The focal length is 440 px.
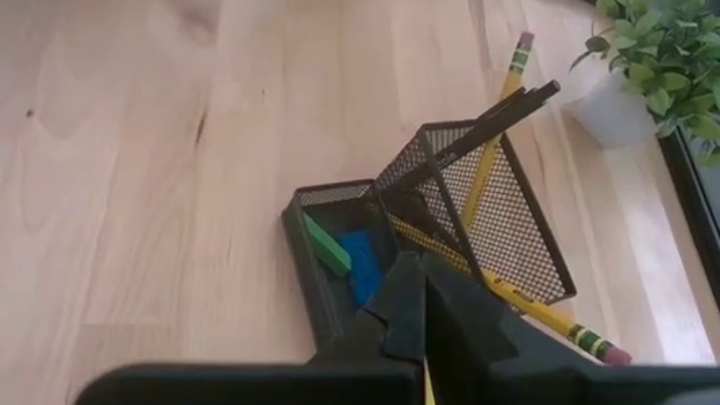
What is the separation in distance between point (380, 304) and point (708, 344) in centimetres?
45.1

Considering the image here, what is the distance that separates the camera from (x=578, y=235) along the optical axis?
373 millimetres

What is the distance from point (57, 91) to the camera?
0.26 m

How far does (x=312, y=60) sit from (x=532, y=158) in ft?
0.69

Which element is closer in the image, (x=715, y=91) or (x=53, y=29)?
(x=53, y=29)

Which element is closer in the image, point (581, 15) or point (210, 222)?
point (210, 222)

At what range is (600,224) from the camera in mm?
390

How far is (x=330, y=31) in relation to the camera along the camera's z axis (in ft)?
1.17

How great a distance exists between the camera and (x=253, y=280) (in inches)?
9.95

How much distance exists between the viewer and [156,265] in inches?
9.31

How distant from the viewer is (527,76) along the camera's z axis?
1.438 feet

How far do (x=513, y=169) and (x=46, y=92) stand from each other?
26.5 centimetres

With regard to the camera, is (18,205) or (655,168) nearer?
(18,205)

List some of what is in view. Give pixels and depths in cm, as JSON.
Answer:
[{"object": "organizer", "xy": [451, 219], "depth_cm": 20.8}, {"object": "blue block", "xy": [365, 261], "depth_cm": 27.4}]

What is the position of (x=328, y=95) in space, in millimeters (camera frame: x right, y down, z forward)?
(-23, -80, 330)

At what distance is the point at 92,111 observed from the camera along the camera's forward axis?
0.26 metres

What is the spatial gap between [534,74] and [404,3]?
15.2 cm

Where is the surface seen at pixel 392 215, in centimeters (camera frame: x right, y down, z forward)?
(2.0, 0.8, 26.3)
